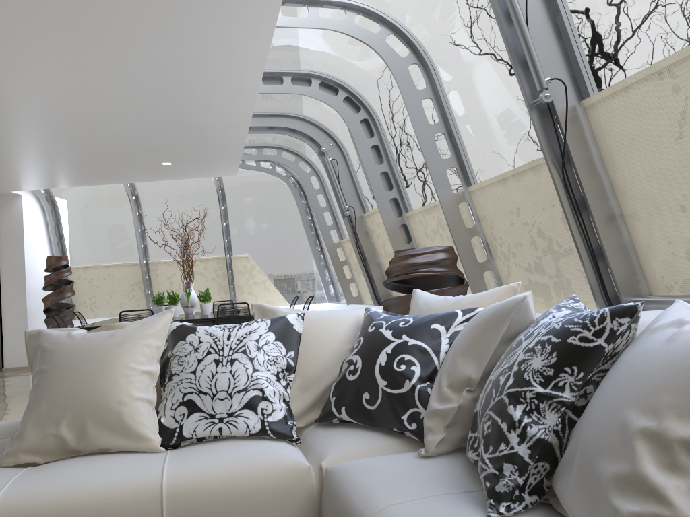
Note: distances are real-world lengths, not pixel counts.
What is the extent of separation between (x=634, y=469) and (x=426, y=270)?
113 inches

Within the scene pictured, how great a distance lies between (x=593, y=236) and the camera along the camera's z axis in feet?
10.9

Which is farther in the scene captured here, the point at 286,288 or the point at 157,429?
the point at 286,288

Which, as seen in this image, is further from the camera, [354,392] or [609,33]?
[609,33]

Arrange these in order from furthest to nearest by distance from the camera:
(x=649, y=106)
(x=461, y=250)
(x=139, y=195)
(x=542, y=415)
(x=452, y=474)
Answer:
(x=139, y=195) > (x=461, y=250) > (x=649, y=106) > (x=452, y=474) > (x=542, y=415)

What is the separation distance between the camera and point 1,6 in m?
3.74

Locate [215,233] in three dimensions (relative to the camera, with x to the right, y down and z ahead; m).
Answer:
(-2.38, -0.45, 11.00)

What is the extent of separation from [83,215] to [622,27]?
10.1 meters

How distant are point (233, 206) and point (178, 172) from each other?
6.35ft

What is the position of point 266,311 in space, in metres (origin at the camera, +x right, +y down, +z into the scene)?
(-0.34, 0.23, 2.57)

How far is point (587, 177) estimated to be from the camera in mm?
3251

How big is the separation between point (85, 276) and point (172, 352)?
9.72 m

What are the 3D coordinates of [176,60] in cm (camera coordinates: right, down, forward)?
(-135, -158, 478)

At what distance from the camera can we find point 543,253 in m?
4.11

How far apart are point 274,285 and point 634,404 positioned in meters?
10.4

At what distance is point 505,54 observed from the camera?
3852 mm

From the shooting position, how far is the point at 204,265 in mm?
11065

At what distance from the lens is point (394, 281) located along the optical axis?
13.8 feet

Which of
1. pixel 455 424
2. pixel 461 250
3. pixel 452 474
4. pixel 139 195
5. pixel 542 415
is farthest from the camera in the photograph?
pixel 139 195

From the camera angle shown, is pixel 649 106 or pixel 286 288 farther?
pixel 286 288

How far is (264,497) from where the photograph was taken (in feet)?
5.95

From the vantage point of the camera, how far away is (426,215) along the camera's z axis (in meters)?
5.79

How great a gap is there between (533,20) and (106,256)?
9646 millimetres
